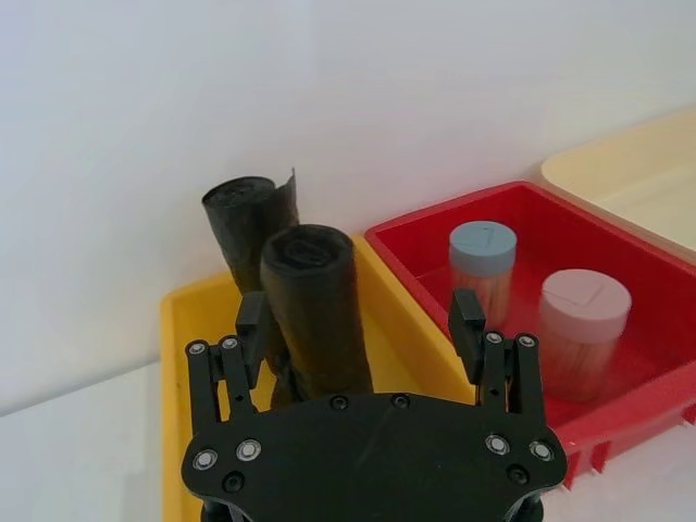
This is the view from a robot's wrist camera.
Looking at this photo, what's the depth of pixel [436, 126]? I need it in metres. 0.391 metres
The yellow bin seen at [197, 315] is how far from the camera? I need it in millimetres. 364 millimetres
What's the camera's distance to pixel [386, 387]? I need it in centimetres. 33.0 centimetres
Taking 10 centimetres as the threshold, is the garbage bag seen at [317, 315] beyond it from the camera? Yes
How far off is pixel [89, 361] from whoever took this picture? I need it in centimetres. 38.4 centimetres
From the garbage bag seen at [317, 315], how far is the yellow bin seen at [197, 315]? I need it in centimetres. 19.8 centimetres
